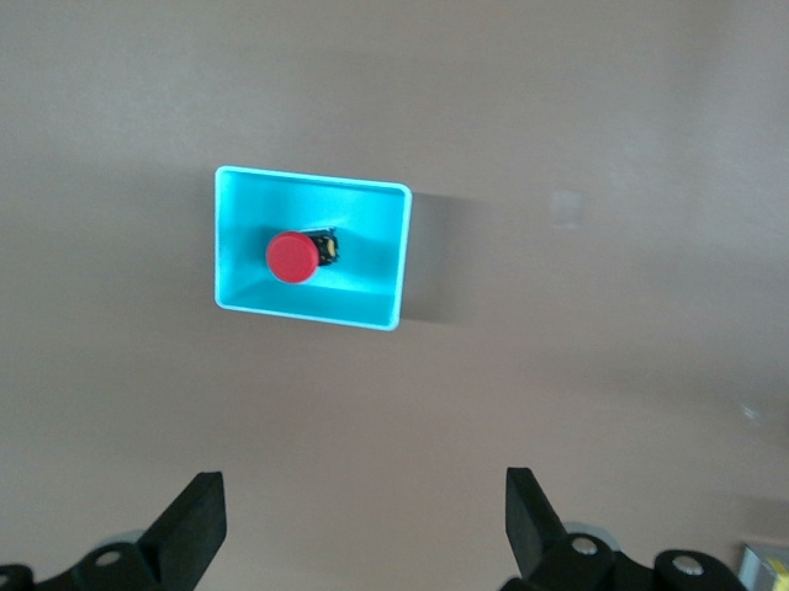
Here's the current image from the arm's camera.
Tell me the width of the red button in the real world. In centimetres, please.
3.7cm

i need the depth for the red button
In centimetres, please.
34.2cm

